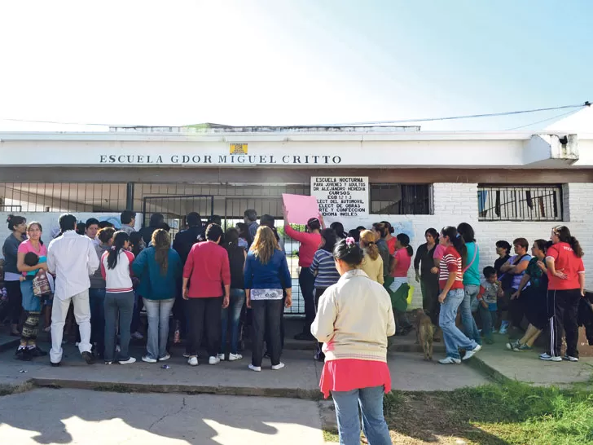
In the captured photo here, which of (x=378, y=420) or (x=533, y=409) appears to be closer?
(x=378, y=420)

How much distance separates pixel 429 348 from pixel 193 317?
3.28m

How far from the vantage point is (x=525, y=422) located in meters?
4.26

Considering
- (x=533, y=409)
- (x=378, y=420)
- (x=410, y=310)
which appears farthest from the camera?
(x=410, y=310)

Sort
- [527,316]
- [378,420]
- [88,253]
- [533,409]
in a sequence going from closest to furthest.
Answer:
[378,420], [533,409], [88,253], [527,316]

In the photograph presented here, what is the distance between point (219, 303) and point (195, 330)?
458mm

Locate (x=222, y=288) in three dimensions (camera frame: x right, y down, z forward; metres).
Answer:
(-0.98, 0.88, 5.87)

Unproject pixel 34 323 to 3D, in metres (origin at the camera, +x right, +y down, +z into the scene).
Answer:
(-3.42, 1.33, 5.61)

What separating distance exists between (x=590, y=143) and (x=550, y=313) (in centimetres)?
437

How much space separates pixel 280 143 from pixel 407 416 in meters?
5.86

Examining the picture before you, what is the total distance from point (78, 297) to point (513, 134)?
8.07 meters

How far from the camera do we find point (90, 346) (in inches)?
218

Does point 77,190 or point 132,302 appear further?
point 77,190

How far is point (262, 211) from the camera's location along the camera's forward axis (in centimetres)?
1064

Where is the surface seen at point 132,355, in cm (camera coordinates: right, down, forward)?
(-229, 186, 611)

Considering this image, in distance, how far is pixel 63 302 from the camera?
5.40 m

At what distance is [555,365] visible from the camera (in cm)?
599

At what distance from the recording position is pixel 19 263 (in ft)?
18.2

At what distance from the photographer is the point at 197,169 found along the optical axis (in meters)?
9.18

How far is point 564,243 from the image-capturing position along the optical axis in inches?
250

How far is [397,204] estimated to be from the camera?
31.2 ft

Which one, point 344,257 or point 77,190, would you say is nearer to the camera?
point 344,257

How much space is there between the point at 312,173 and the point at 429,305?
3.43 meters
